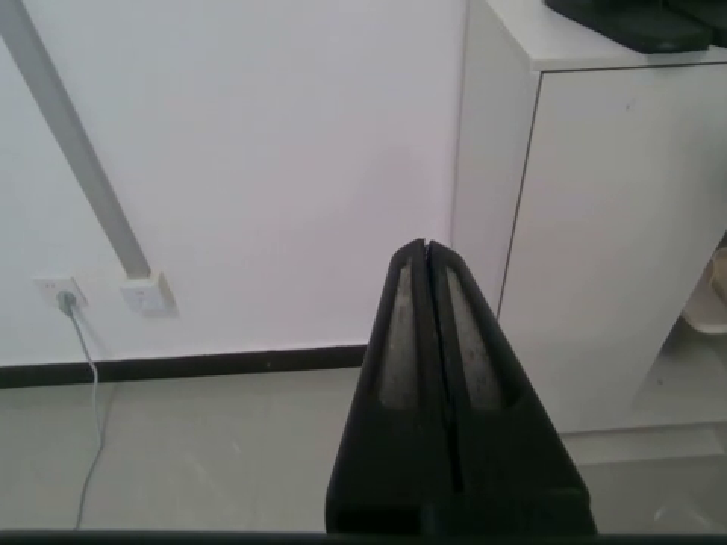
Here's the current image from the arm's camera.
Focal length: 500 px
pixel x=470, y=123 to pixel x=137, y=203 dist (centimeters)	53.0
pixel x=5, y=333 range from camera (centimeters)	98.6
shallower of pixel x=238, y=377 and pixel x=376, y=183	pixel x=376, y=183
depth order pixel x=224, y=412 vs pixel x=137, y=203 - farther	pixel x=224, y=412
